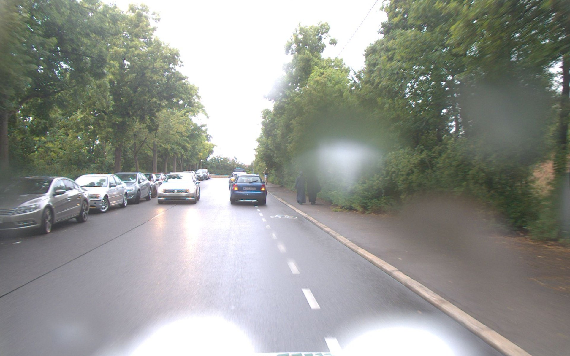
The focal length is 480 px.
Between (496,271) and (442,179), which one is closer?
(496,271)

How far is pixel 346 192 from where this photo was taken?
20.2 metres

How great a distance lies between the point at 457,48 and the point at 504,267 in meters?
3.91

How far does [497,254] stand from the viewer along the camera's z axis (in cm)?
915

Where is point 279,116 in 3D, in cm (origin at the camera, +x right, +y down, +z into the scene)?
(-68, -393, 3371)

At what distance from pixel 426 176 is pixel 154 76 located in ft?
61.6

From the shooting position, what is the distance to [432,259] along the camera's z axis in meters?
8.52

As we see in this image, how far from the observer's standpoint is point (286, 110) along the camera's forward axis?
33.1m

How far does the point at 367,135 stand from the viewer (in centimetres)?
1913

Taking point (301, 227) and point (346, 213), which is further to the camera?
point (346, 213)

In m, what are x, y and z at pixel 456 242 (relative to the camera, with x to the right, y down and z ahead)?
(3.72, 1.42, 10.67)

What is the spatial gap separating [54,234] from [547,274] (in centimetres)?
1079

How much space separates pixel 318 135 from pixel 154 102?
13063 mm

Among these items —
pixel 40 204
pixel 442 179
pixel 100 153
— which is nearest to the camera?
pixel 40 204

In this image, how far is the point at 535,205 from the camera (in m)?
13.0

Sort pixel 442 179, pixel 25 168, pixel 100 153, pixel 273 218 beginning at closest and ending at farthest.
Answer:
1. pixel 442 179
2. pixel 273 218
3. pixel 25 168
4. pixel 100 153

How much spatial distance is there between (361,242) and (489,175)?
501 cm

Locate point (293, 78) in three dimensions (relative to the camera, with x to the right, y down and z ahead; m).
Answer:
(0.27, -6.26, 32.51)

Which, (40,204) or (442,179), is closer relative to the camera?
(40,204)

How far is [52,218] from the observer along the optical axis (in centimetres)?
1239

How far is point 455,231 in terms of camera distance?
1289 centimetres

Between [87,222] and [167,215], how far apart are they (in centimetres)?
277

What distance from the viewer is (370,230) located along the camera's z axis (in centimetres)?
1276
